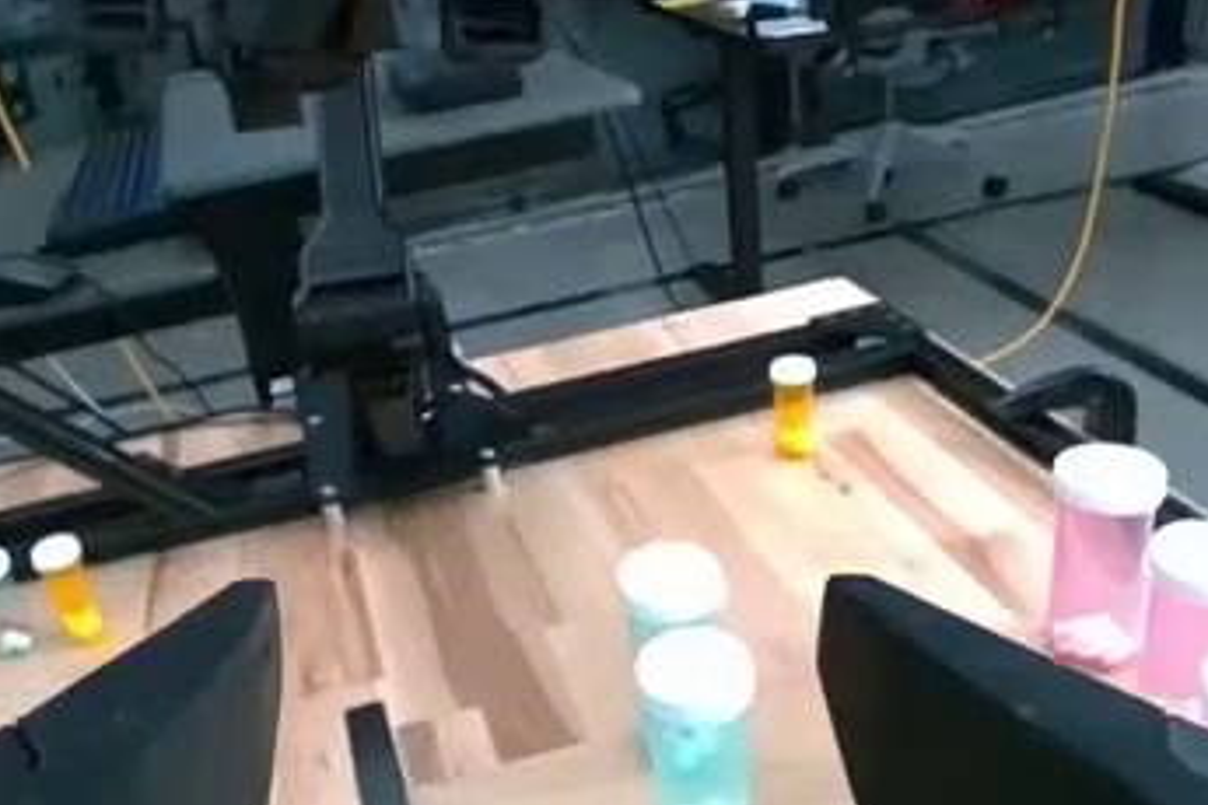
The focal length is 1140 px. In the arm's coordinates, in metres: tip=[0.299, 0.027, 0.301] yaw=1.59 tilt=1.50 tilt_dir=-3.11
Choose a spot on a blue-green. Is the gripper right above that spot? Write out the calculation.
Blue-green: pixel (695, 750)
Spot straight below the gripper: below the image
Offset right in the image ~ 0.023 m
Offset up in the image ~ 0.110 m
Image right, in the arm's axes = (cos(yaw), sin(yaw)) = (cos(1.59), sin(1.59)) = (-0.019, 1.000)
Image up, in the arm's axes = (-sin(yaw), cos(yaw)) = (-1.000, -0.019)
Move = offset right * image right + offset up * image up = 0.023 * (-0.019, 1.000) + 0.110 * (-1.000, -0.019) = (-0.110, 0.021) m
Target = tip + move = (0.299, 0.027) + (-0.110, 0.021) = (0.189, 0.048) m
Distance to move = sqrt((-0.110)**2 + 0.021**2) = 0.112 m
Lined up (within 0.02 m)? 0.112 >= 0.02, so no
